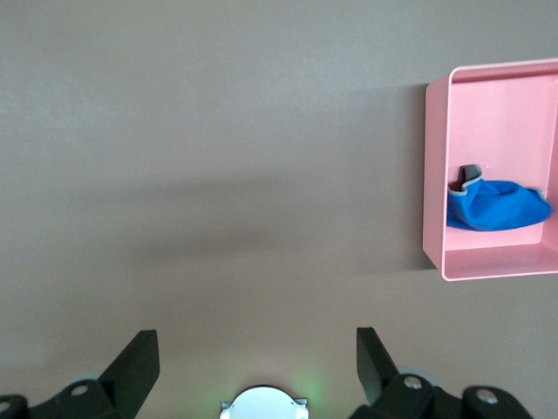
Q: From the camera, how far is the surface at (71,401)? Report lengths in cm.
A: 9.8 cm
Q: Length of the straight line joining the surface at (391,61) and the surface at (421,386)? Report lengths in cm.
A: 55.6 cm
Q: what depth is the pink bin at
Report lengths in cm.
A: 53.6 cm
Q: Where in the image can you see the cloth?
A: (496,205)
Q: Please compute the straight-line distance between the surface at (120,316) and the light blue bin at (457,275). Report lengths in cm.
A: I can't see the light blue bin here.
